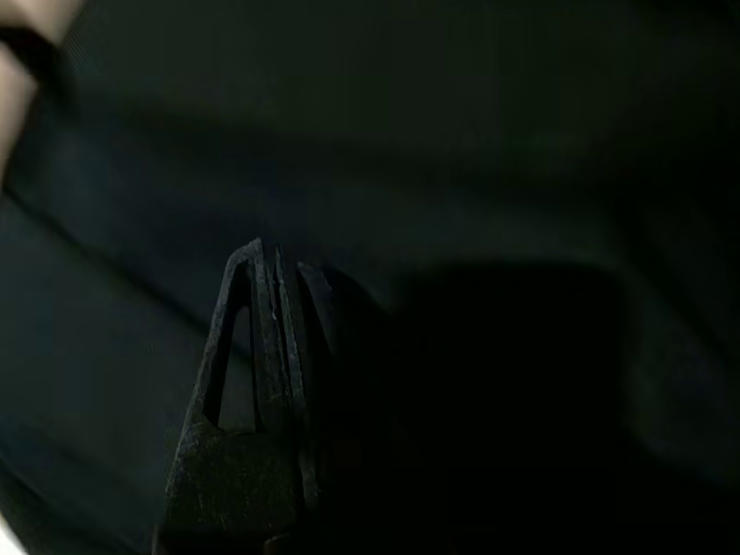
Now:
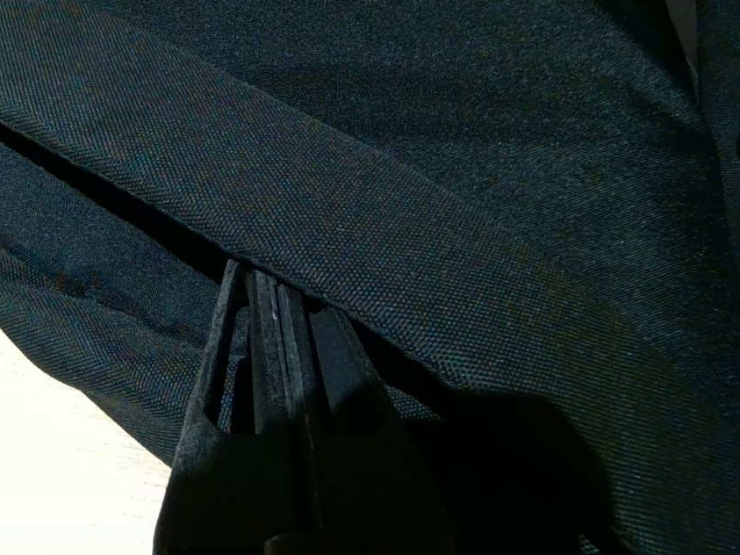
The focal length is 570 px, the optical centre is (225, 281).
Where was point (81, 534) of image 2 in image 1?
out of view
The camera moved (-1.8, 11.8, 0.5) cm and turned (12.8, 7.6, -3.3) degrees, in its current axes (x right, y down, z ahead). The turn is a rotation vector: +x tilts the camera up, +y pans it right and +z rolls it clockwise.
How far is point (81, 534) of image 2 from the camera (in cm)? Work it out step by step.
Match in image 1: out of view, so can't triangulate
Estimated depth ≈ 18.2 cm
